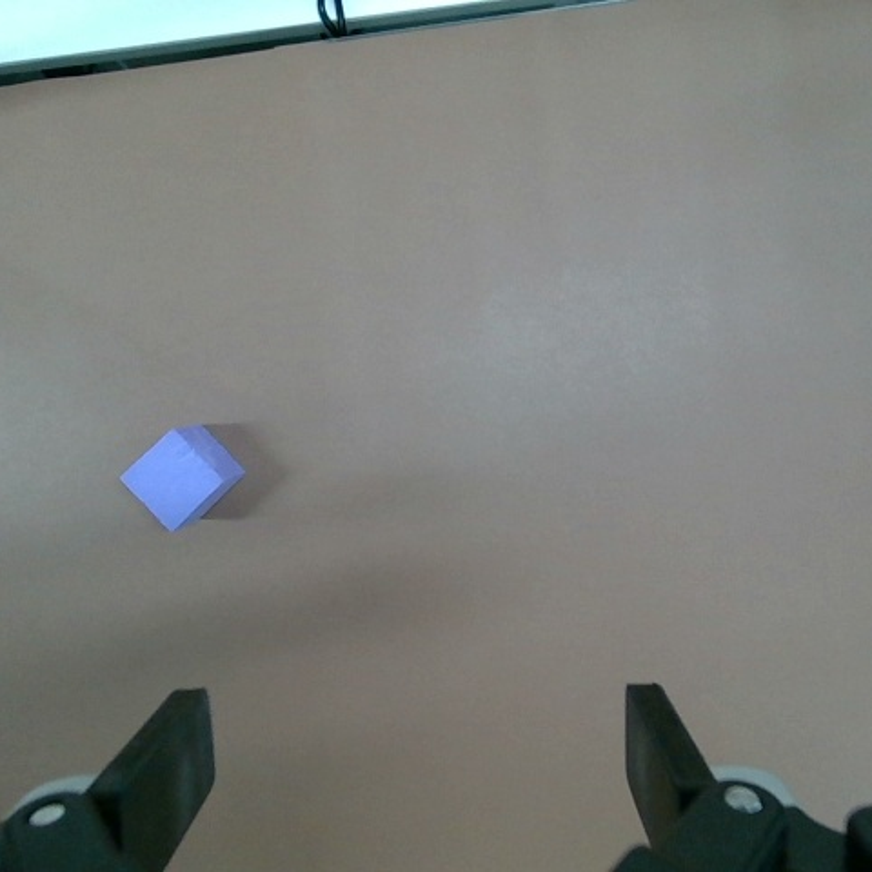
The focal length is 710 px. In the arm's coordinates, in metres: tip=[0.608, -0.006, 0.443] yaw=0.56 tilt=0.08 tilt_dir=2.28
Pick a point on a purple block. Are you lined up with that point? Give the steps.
Purple block: at (186, 471)
Going straight down, the gripper lands at: (456, 487)
Offset right in the picture ~ -0.209 m
Offset up in the picture ~ 0.022 m
Picture right, in the arm's axes = (cos(yaw), sin(yaw)) = (cos(0.56), sin(0.56)) = (0.847, 0.531)
Picture up, in the arm's axes = (-sin(yaw), cos(yaw)) = (-0.531, 0.847)
Move = offset right * picture right + offset up * picture up = -0.209 * (0.847, 0.531) + 0.022 * (-0.531, 0.847) = (-0.189, -0.092) m
Target = tip + move = (0.608, -0.006) + (-0.189, -0.092) = (0.419, -0.098) m
Length of the move = sqrt((-0.189)**2 + (-0.092)**2) = 0.210 m
Lined up (within 0.02 m)? 0.210 >= 0.02, so no
